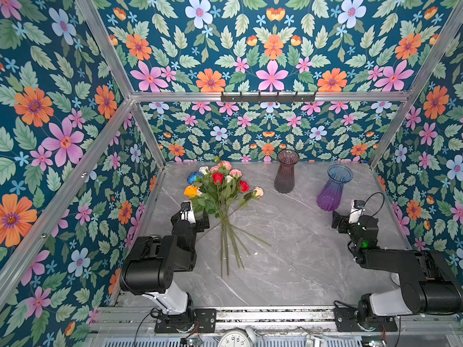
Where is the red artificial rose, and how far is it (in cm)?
(216, 176), 104.4 cm
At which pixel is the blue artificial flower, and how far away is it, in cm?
(192, 178), 103.7 cm
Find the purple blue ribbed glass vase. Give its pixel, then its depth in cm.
(329, 198), 96.7 cm
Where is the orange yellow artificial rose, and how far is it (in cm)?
(191, 191), 104.9 cm
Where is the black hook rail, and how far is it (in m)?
(296, 98), 0.919 m
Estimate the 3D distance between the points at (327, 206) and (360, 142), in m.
0.422
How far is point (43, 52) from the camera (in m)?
0.587
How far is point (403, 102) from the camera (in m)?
0.963
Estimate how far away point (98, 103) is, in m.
0.788
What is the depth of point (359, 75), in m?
0.886
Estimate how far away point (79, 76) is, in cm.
70.2
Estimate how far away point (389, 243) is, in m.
0.947
